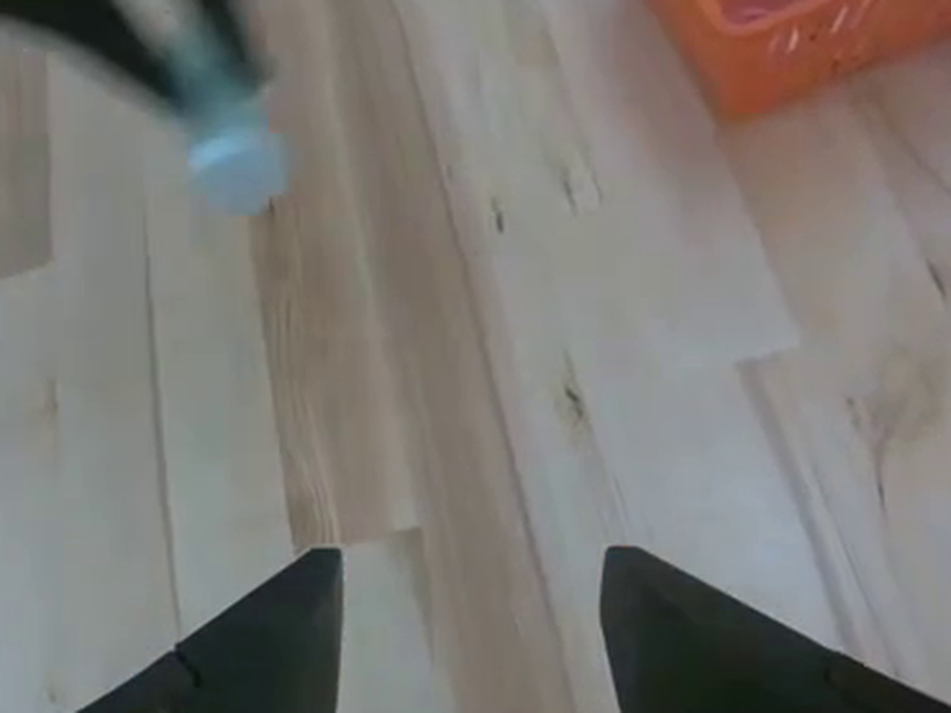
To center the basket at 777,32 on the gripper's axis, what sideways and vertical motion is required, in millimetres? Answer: right: 103 millimetres, up: 81 millimetres
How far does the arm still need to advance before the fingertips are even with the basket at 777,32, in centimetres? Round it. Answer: 18 centimetres
